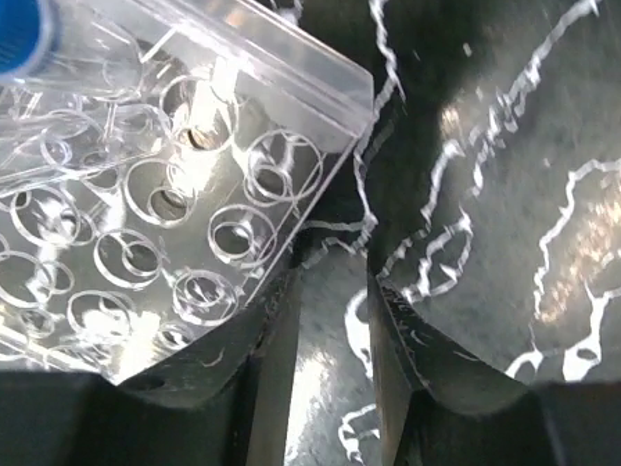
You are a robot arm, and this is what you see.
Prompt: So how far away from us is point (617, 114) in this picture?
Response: 126 millimetres

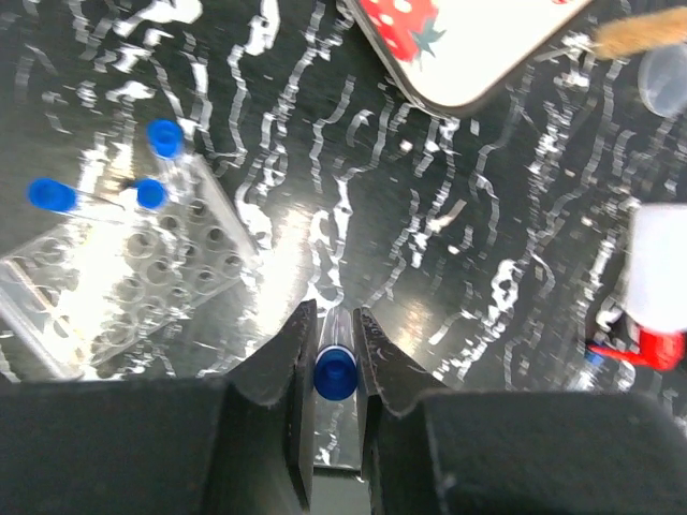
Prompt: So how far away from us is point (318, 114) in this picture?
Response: 282 millimetres

